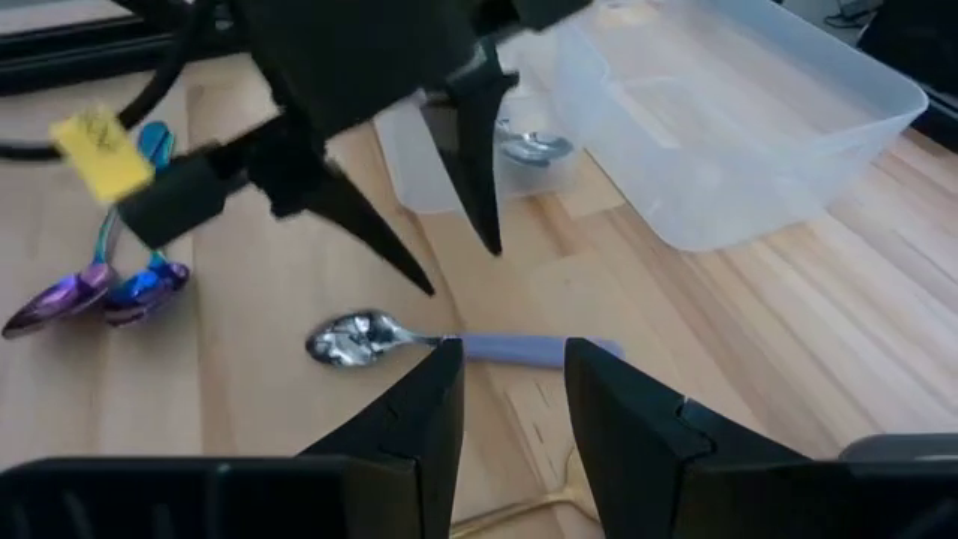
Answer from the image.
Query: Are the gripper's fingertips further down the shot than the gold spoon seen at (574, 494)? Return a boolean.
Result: false
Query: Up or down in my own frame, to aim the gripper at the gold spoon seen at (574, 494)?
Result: down
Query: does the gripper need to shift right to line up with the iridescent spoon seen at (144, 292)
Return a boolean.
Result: false
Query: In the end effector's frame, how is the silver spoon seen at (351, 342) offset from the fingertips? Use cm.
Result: left: 7.7; down: 7.0; forward: 13.3
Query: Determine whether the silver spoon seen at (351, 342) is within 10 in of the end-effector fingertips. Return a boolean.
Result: true
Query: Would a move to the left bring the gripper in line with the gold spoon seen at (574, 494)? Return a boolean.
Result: false
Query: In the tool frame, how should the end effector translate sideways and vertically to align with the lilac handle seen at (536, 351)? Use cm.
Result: right: 2.1; down: 7.2
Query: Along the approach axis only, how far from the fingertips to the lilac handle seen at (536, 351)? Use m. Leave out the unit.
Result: 0.127
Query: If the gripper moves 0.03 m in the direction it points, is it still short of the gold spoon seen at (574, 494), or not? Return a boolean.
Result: true
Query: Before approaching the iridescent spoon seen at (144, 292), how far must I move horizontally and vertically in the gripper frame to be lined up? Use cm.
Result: left: 18.8; down: 4.5
